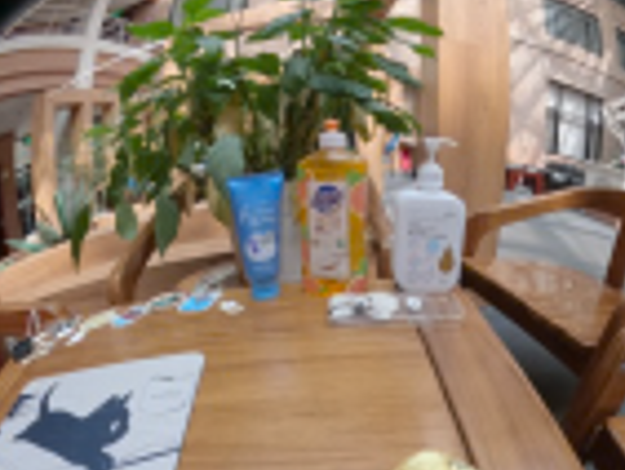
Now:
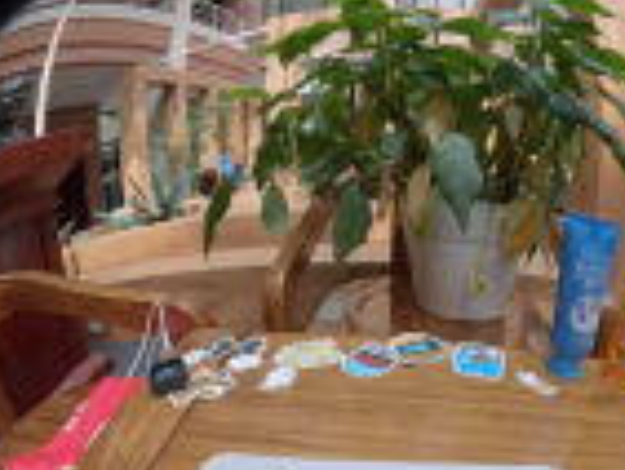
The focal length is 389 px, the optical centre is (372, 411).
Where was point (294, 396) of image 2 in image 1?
[78, 344]
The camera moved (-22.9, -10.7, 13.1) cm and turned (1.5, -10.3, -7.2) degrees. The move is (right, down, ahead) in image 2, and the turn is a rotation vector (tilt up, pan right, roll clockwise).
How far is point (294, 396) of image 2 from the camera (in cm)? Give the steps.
Same point in image 1: (78, 344)
Lens distortion: too large to triangulate
Depth by eye ≈ 32.5 cm
